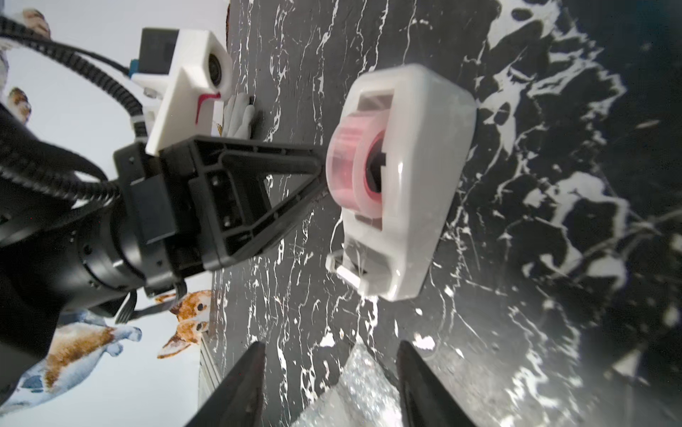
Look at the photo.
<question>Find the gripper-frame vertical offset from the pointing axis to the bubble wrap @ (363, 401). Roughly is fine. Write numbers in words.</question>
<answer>Eleven centimetres down</answer>
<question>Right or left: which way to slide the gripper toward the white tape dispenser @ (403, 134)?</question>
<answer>Right</answer>
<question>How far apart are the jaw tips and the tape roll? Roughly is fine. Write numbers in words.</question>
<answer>Nine centimetres</answer>
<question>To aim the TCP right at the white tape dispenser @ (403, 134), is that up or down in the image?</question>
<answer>Up</answer>
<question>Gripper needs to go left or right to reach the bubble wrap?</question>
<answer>Right</answer>
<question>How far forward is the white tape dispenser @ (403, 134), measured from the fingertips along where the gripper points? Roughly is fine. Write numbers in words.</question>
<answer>Five centimetres</answer>
